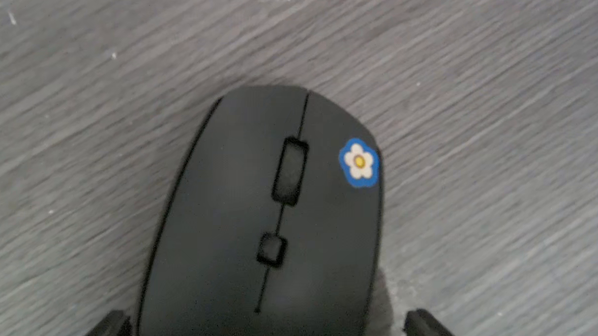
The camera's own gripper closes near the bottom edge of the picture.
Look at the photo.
- In the gripper's frame, what is the left/right and up/down move toward the black mouse located at (258, 248)?
A. 0 centimetres left and 3 centimetres up
B. 0 centimetres left and 3 centimetres down
- A
- What is the depth value of the black mouse located at (258, 248)?
A. 4 centimetres
B. 8 centimetres
C. 16 centimetres
D. 2 centimetres
- B
